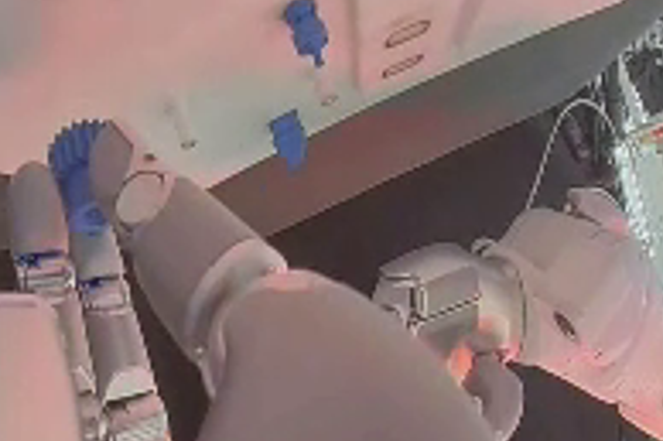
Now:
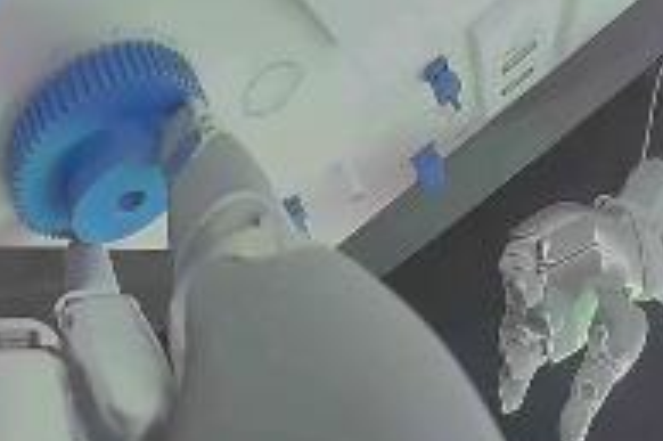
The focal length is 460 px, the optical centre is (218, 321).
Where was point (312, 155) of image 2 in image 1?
[125, 73]
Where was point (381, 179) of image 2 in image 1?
[223, 133]
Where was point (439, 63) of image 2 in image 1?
[304, 4]
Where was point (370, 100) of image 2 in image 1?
[207, 24]
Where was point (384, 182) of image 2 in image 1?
[228, 139]
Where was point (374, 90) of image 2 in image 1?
[211, 10]
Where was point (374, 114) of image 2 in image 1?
[212, 44]
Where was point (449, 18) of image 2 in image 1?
out of view
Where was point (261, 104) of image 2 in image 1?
out of view
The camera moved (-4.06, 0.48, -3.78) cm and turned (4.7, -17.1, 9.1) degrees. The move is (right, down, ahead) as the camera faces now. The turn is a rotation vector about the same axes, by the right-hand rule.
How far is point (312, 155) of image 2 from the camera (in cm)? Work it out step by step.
In image 1: (125, 73)
Lens distortion: too large to triangulate
Depth ≈ 21.8 cm
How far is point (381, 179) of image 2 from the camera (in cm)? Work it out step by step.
In image 1: (223, 133)
Lens distortion: too large to triangulate
Depth ≈ 30.2 cm
